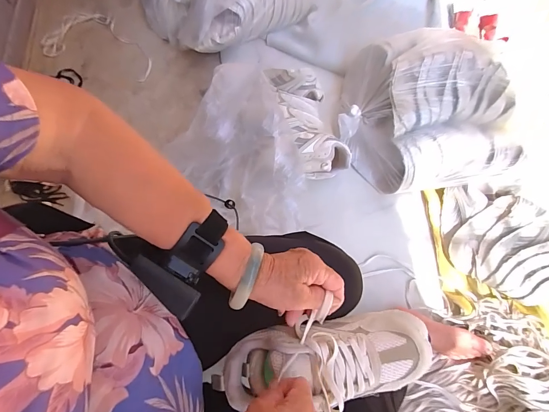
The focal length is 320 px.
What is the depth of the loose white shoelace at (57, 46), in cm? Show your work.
Edges: (42, 37), (151, 67)
Real size ≈ 35.0 cm
Size in pixels = √((151 - 42)² + (67 - 37)²) = 113 px
Depth = focal length · real size / size in pixels = 320 · 35.0 / 113 = 99.1 cm
